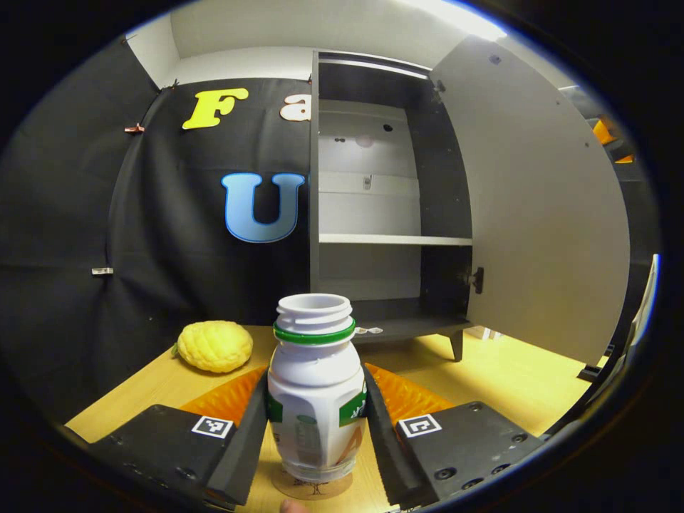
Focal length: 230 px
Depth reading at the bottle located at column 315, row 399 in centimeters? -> 8.2
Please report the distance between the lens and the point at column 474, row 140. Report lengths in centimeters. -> 38.6
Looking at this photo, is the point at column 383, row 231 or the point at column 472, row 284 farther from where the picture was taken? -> point at column 383, row 231
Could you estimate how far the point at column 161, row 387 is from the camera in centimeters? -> 27.9
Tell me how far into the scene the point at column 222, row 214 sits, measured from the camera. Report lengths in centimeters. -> 73.1
